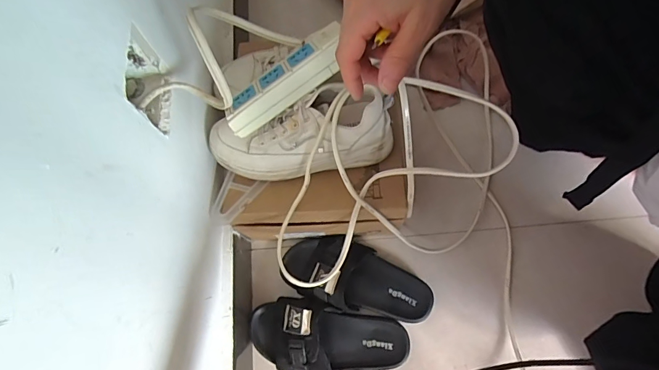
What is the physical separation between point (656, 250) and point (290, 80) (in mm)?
642

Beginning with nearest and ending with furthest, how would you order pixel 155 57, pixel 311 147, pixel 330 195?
pixel 155 57 < pixel 311 147 < pixel 330 195

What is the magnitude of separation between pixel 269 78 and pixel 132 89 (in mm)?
156

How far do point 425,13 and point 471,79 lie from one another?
506 mm

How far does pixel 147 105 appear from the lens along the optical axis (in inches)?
16.48

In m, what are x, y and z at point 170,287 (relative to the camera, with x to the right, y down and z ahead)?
(-0.166, 0.107, 0.404)

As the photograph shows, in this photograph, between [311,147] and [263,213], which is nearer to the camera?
[311,147]

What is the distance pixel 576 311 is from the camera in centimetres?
61.9

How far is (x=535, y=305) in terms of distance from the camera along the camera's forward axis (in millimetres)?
625

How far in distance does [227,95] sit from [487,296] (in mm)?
512

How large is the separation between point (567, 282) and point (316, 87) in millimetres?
518

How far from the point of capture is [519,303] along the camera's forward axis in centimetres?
62.8

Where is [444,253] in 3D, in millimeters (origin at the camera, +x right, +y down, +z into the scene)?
(191, 113, 640)

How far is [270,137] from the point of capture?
0.504 meters

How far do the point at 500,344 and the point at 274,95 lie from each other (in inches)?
20.16

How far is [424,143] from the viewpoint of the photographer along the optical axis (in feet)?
2.342

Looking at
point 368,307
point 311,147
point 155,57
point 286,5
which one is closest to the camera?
point 155,57

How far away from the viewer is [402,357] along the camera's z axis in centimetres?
58.8

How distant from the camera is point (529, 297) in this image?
630mm

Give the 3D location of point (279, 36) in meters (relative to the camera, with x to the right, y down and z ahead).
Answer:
(-0.064, -0.188, 0.488)

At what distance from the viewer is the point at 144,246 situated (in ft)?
1.189

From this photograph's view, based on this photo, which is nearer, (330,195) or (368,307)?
(330,195)

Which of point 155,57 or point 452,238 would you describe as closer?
point 155,57
